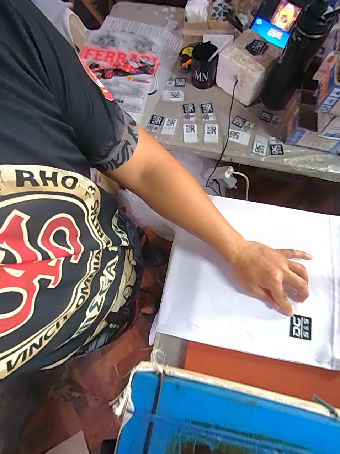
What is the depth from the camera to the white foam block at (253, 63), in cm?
68.9
